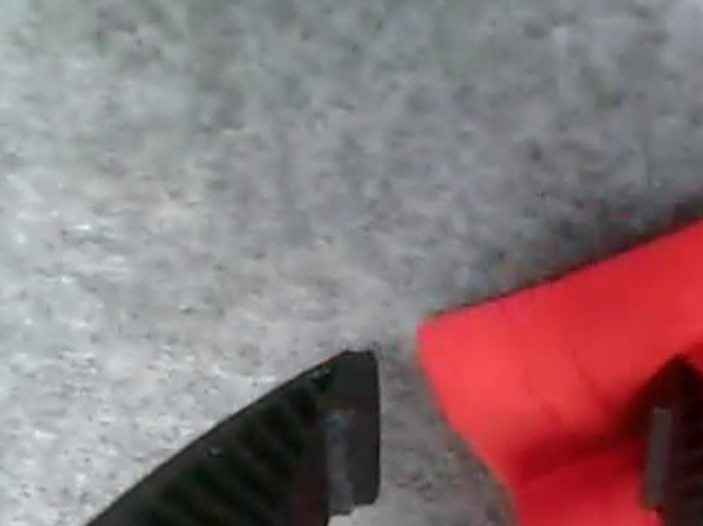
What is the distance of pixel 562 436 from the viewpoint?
12.0cm

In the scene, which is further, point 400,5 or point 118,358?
point 118,358

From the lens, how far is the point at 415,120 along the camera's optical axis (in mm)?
104

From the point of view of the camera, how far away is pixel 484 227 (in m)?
0.11

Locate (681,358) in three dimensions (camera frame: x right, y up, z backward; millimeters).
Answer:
(37, -11, -110)

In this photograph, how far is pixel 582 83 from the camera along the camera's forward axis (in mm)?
99

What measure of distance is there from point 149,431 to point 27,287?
25 millimetres

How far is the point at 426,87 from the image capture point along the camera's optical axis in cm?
10.2

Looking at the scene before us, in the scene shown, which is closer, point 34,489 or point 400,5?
point 400,5

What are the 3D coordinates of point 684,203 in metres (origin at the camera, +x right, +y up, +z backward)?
(0.036, 0.006, -0.104)

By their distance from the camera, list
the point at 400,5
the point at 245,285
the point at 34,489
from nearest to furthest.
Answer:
the point at 400,5, the point at 245,285, the point at 34,489

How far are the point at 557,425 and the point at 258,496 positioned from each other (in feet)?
0.12

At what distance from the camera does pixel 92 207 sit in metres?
0.12

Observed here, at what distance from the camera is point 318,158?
0.356ft

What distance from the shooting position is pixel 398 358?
12.2 centimetres

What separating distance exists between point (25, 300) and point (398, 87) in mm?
54

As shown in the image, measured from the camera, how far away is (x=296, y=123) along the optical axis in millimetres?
107

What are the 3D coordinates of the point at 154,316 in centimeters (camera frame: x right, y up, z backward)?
(-2.4, -0.6, -12.4)

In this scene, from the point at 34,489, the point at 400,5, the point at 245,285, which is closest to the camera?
the point at 400,5

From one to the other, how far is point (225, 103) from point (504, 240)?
0.111 feet

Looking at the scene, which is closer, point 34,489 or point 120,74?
point 120,74

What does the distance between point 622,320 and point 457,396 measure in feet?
0.07

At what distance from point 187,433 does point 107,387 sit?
0.01m
